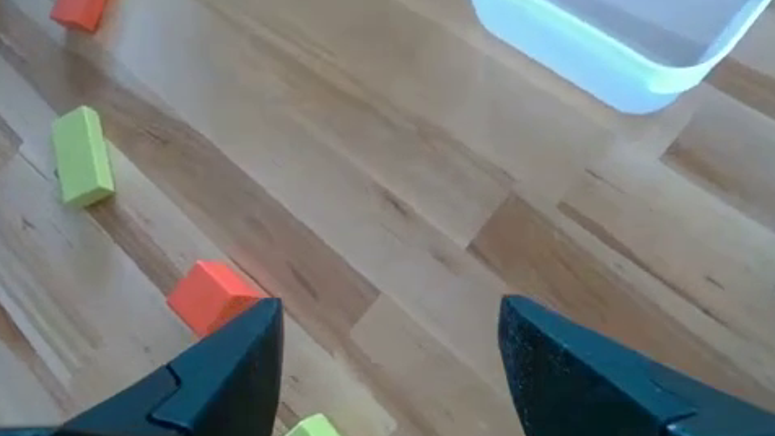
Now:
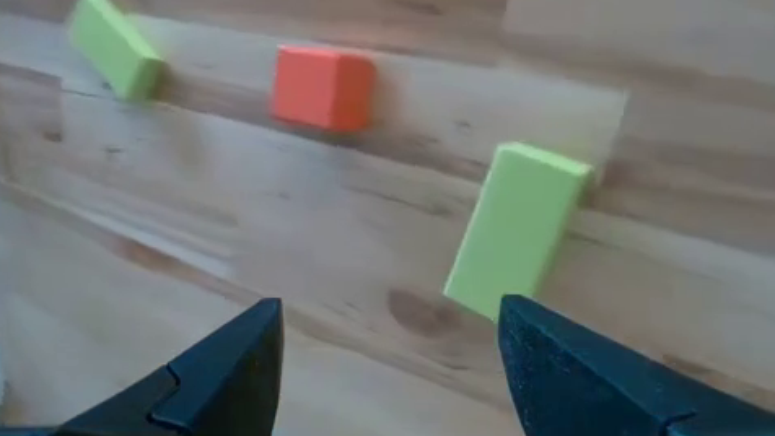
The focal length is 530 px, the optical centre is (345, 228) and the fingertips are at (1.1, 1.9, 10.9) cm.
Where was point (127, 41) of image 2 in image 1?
[94, 164]
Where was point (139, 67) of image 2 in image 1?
[92, 189]
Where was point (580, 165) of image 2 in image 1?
out of view
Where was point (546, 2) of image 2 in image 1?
[379, 335]
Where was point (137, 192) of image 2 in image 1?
[29, 269]
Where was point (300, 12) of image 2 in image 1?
[229, 230]
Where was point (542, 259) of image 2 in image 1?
out of view
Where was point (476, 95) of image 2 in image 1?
[312, 365]
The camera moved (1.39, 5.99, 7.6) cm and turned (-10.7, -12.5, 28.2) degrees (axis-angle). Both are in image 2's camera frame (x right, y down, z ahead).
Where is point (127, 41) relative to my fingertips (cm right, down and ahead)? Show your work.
Same point in image 1: (94, 164)
Lens distortion: small
Corrected for the turn = (94, 164) rotated by (10.7, 12.5, -28.2) degrees = (194, 167)
Shift in y = 167 - 41 = 126 px
Pixels from centre = 167 - 228 = -61 px
Depth = (focal length * move down - pixels from centre * move ahead) / shift = (530 * 5.99 - (-61) * 7.6) / 126 = (3174.7 - (-463.6)) / 126 = 3638.3 / 126 = 28.9 cm
Right of the camera = (x - centre x) * depth / focal length = (127 - 345) * 28.9 / 530 = -11.9 cm
Down from the camera = (y - centre y) * depth / focal length = (41 - 228) * 28.9 / 530 = -10.2 cm
From the fingertips = (right, down, depth) - fingertips = (-11.9, -10.2, 28.9) - (1.1, 1.9, 10.9) = (-13.0, -12.1, 18.0) cm
If I closed now, would that point be between the fingertips? no
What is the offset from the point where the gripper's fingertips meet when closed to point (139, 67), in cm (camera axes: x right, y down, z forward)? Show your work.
Same point in image 1: (92, 189)
Lens distortion: small
Corrected for the turn = (92, 189) rotated by (10.7, 12.5, -28.2) degrees = (204, 189)
Shift in y = 189 - 67 = 122 px
Pixels from centre = 189 - 228 = -39 px
Depth = (focal length * move down - pixels from centre * move ahead) / shift = (530 * 5.99 - (-39) * 7.6) / 122 = (3174.7 - (-296.4)) / 122 = 3471.1 / 122 = 28.5 cm
Right of the camera = (x - centre x) * depth / focal length = (139 - 345) * 28.5 / 530 = -11.1 cm
Down from the camera = (y - centre y) * depth / focal length = (67 - 228) * 28.5 / 530 = -8.7 cm
From the fingertips = (right, down, depth) - fingertips = (-11.1, -8.7, 28.5) - (1.1, 1.9, 10.9) = (-12.2, -10.6, 17.6) cm
If I closed now, would that point be between the fingertips? no
